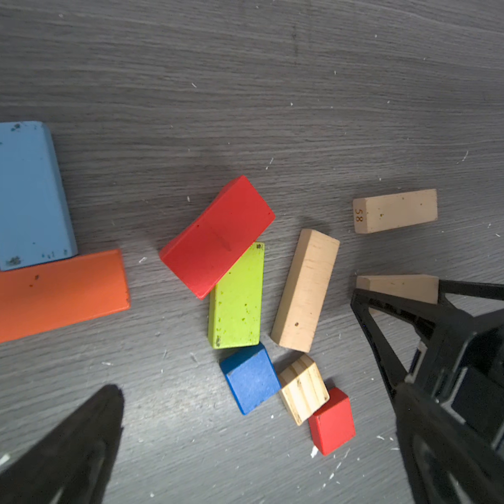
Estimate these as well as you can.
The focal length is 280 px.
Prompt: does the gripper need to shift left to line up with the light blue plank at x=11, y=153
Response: yes

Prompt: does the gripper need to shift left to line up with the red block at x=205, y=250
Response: yes

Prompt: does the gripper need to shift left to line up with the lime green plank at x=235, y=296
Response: yes

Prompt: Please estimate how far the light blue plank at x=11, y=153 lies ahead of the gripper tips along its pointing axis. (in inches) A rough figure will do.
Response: ~3 inches

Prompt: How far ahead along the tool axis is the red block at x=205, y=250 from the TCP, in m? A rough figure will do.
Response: ~0.07 meters

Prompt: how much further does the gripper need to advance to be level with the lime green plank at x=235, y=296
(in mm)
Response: ~75 millimeters

